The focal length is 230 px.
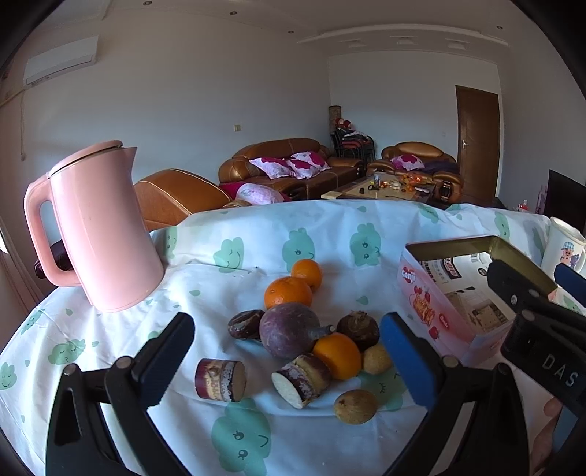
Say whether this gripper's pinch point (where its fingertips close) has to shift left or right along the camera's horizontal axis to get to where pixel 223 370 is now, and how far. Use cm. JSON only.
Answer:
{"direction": "left", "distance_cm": 4.3}

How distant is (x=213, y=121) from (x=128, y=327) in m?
2.68

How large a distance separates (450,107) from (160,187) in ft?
14.82

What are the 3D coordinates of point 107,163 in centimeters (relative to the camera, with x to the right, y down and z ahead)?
(-21.4, -10.4, 18.8)

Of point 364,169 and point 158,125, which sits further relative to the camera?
point 364,169

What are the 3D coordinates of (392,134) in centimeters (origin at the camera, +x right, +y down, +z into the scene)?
(200.7, -220.4, 349.5)

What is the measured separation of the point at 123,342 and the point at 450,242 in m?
0.42

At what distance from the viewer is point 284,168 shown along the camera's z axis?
231.7 cm

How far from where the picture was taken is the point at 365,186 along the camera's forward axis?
1.84 meters

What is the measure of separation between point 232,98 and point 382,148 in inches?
115.18

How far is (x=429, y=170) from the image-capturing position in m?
2.76

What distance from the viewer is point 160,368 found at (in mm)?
66

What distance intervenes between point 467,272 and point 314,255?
0.23 metres

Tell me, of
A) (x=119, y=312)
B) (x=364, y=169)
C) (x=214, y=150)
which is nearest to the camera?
(x=119, y=312)

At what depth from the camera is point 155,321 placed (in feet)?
0.70

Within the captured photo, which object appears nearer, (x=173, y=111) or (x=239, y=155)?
(x=173, y=111)

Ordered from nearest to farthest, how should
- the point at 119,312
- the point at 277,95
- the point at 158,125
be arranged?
the point at 119,312 → the point at 158,125 → the point at 277,95

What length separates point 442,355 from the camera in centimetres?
14.5

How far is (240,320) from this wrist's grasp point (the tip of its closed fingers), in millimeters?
69

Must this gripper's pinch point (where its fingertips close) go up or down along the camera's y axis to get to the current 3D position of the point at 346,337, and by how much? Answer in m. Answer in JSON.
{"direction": "down", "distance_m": 0.032}

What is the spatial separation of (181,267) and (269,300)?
0.540 feet

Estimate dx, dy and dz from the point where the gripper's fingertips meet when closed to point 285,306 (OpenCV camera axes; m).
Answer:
(-0.001, 0.009, 0.041)

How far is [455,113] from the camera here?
101.37 inches

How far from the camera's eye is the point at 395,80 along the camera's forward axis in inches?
114.99

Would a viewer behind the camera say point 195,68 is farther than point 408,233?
Yes

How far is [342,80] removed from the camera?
3.50 m

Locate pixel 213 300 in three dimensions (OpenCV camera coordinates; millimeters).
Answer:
(-84, 57, 243)
